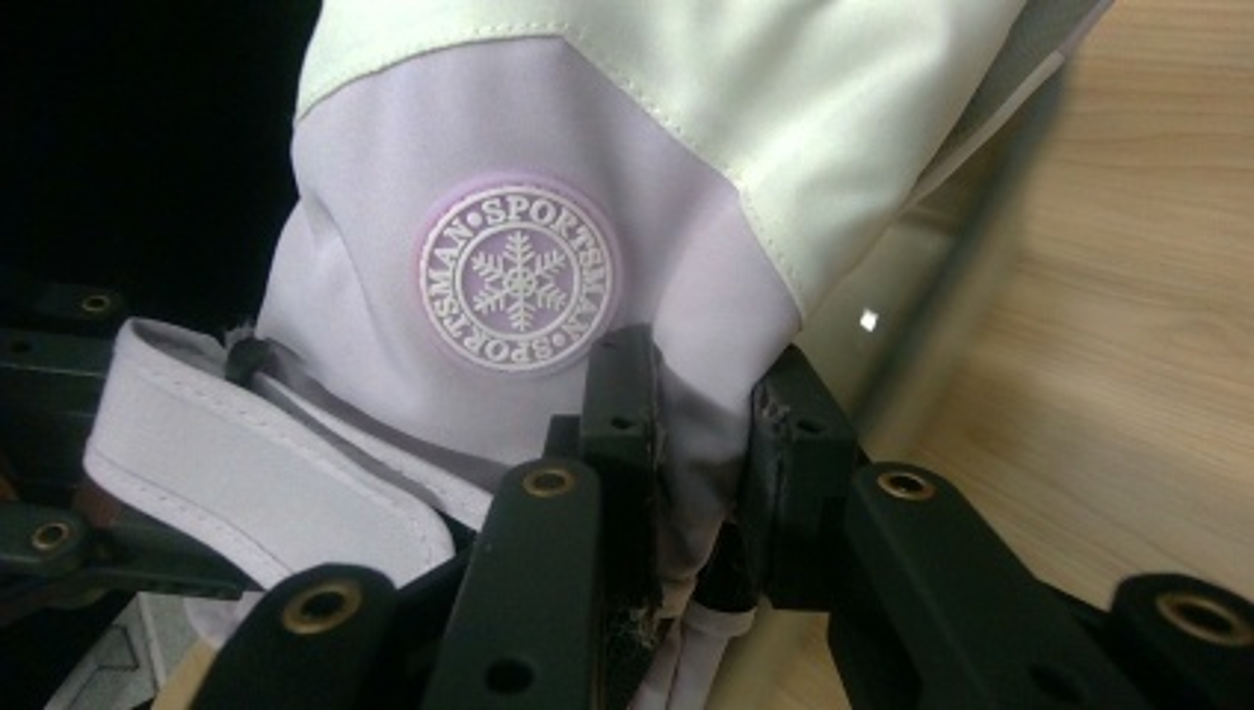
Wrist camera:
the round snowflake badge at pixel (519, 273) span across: 1.1 in
